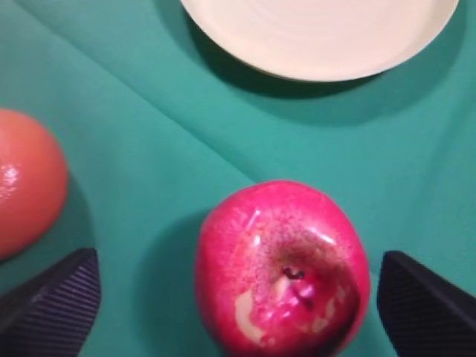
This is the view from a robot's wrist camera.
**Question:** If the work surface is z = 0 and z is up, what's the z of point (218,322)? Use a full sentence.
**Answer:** Point (218,322) is 0.066m above the work surface.

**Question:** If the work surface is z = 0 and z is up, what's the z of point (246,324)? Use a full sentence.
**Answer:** Measured up from the work surface, point (246,324) is at 0.069m.

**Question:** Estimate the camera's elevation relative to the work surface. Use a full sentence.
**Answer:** The lens's height over the work surface is 0.209m.

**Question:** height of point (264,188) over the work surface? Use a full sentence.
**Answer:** Relative to the work surface, the height of point (264,188) is 0.061m.

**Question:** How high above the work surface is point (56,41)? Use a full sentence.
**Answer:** Measured up from the work surface, point (56,41) is at 0.000m.

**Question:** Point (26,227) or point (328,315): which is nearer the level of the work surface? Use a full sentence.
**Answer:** The one that's lower is point (26,227).

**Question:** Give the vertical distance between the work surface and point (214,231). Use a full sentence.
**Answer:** Measured up from the work surface, point (214,231) is at 0.063m.

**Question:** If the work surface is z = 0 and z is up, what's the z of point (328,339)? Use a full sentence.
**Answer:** Measured up from the work surface, point (328,339) is at 0.068m.

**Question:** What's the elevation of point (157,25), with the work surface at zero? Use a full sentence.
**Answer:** Relative to the work surface, the height of point (157,25) is 0.000m.

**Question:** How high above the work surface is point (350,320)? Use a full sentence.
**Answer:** Measured up from the work surface, point (350,320) is at 0.067m.

